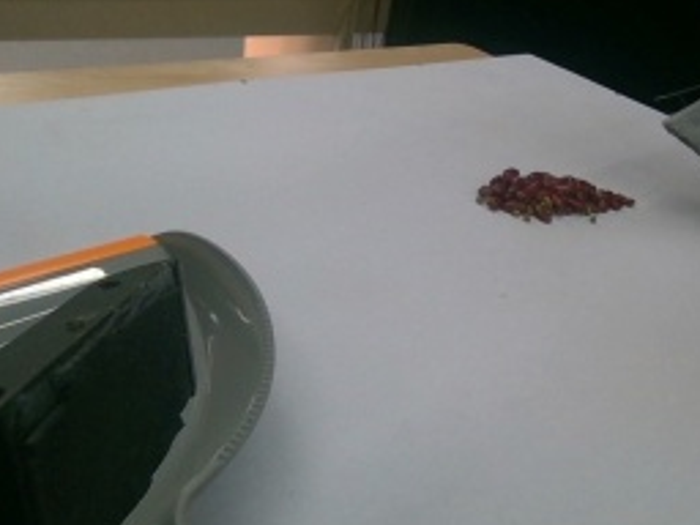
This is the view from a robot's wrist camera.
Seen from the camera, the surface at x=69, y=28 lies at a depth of 1433 mm.
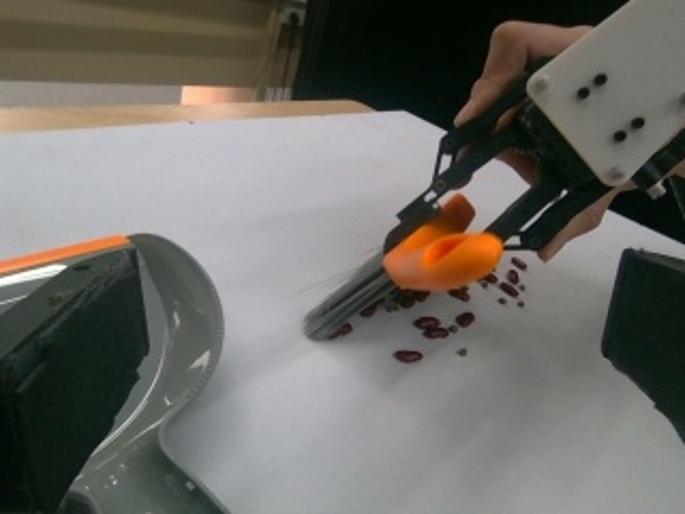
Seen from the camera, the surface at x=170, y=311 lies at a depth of 233 mm.
